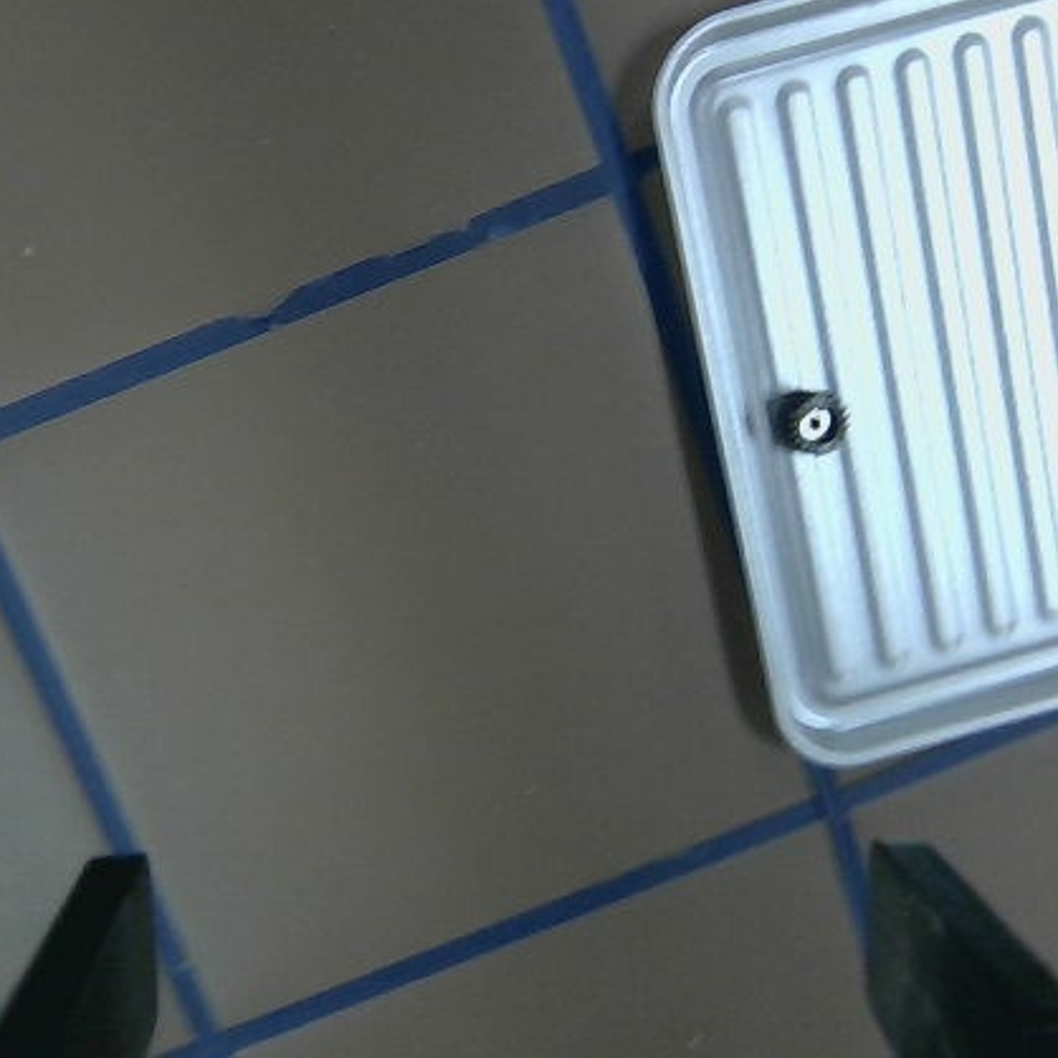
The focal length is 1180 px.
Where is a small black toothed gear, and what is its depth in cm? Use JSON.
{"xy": [811, 418], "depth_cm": 39.7}
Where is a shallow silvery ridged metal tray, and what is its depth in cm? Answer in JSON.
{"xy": [907, 148], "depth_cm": 39.1}
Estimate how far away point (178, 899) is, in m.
0.430
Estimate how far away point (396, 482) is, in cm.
40.3
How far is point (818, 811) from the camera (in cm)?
44.1
